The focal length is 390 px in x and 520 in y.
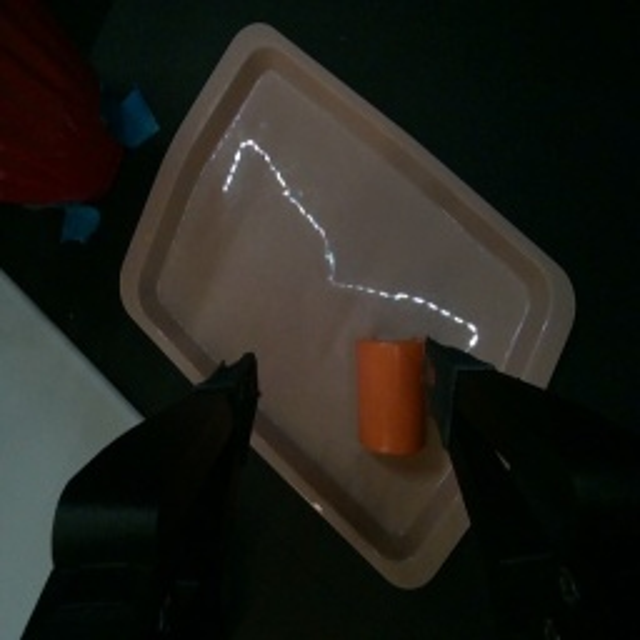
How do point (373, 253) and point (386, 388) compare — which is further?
point (373, 253)

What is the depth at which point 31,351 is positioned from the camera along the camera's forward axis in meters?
0.236

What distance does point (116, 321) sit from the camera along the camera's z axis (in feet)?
0.763

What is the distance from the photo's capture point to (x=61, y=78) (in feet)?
0.596

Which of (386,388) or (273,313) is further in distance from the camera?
(273,313)

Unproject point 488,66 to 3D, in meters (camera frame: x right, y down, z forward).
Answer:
(0.092, -0.104, 0.214)

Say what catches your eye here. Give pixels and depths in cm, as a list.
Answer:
- plate [301, 276]: 22.1 cm

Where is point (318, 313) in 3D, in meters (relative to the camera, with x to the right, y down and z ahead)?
(-0.002, -0.002, 0.218)

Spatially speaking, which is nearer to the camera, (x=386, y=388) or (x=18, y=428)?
(x=386, y=388)

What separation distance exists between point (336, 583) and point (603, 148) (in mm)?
223

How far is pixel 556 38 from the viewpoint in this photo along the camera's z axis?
0.687 feet

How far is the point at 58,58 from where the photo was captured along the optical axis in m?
0.180

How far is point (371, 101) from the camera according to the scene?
22.3 centimetres

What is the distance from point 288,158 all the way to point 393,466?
0.141 metres

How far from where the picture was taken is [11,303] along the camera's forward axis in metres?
0.238

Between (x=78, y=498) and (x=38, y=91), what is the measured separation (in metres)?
0.163

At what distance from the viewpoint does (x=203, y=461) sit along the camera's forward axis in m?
0.091

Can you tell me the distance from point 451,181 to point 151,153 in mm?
175
